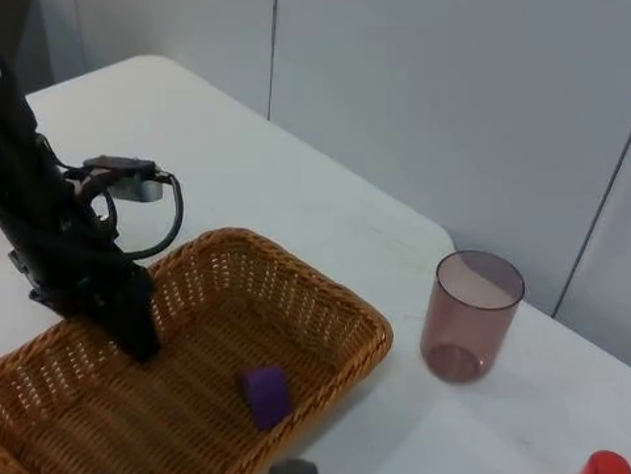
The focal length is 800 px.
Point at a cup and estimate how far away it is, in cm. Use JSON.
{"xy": [480, 290], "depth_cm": 65.9}
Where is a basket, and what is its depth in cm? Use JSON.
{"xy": [127, 452], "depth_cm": 59.9}
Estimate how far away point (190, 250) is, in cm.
68.7
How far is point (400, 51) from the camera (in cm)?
78.3
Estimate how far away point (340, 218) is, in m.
0.84
